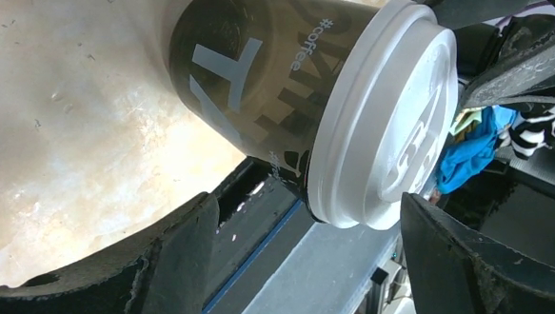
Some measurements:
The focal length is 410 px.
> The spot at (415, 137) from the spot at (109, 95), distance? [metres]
0.122 m
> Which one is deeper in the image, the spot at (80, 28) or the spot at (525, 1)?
the spot at (525, 1)
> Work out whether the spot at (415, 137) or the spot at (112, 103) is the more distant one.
the spot at (112, 103)
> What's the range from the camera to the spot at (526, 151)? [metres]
0.888 m
